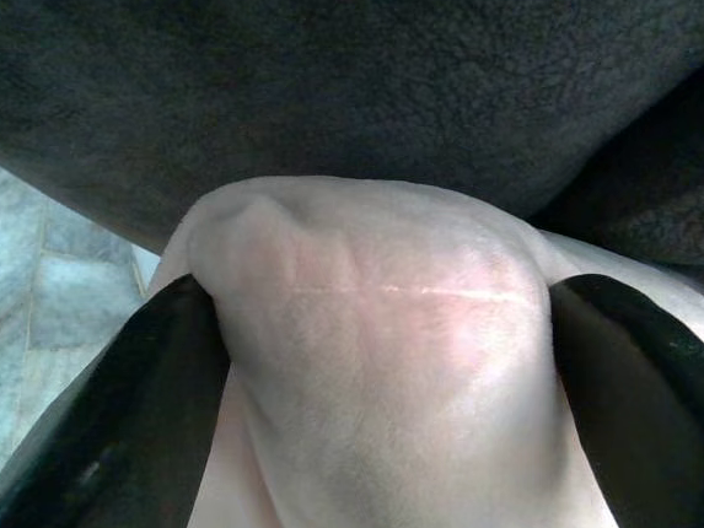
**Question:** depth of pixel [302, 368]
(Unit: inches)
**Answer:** 2.9 inches

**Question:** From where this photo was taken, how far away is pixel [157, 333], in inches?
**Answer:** 2.7 inches

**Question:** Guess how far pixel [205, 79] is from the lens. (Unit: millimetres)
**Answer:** 101 millimetres

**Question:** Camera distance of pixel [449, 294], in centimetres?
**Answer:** 7.2 centimetres

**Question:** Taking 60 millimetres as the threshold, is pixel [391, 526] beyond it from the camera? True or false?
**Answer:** true

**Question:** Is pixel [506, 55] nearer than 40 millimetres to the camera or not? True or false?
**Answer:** false

